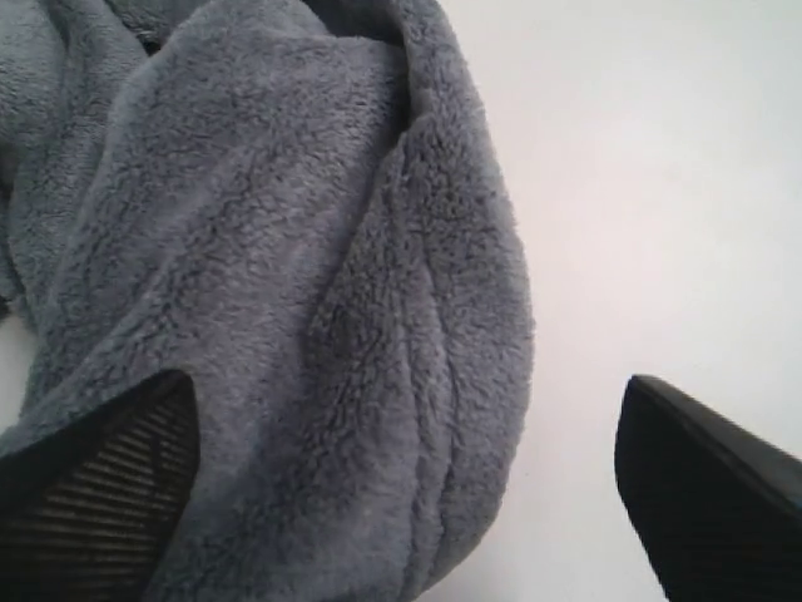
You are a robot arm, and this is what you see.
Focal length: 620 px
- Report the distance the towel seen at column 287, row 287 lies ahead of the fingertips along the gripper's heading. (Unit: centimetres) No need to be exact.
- Approximately 2 centimetres
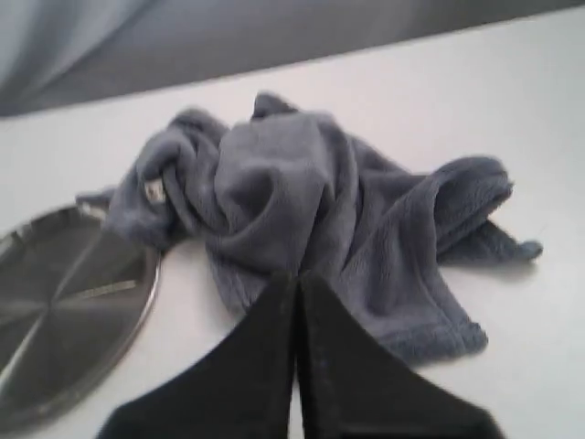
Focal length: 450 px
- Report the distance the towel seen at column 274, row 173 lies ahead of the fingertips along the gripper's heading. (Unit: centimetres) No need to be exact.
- Approximately 25 centimetres
